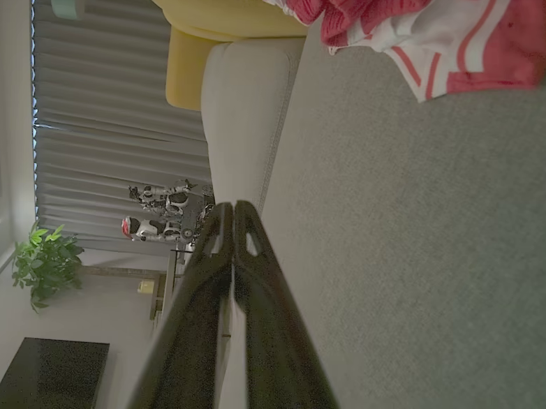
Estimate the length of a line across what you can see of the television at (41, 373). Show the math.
True size ≈ 73.8 cm
Endpoints: (5, 373), (102, 373)
Apparent size = 102 − 5 = 97 px
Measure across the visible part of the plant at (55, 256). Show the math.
True size ≈ 69.8 cm
Endpoints: (20, 287), (75, 240)
Apparent size = √((75 − 20)² + (287 − 240)²) = 72 px
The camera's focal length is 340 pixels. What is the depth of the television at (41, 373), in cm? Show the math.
Distance = focal length × true size ÷ apparent size = 340 × 73.8 ÷ 97 = 258.7 cm
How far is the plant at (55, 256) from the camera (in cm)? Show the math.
Distance = focal length × true size ÷ apparent size = 340 × 69.8 ÷ 72 = 329.6 cm
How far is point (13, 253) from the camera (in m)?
4.056
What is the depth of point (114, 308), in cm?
347.2
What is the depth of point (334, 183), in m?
0.256
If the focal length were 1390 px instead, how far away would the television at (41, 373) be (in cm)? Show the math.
Distance = focal length × true size ÷ apparent size = 1390 × 73.8 ÷ 97 = 1057.5 cm
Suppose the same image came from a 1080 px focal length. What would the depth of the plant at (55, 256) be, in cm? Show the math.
Distance = focal length × true size ÷ apparent size = 1080 × 69.8 ÷ 72 = 1047.0 cm
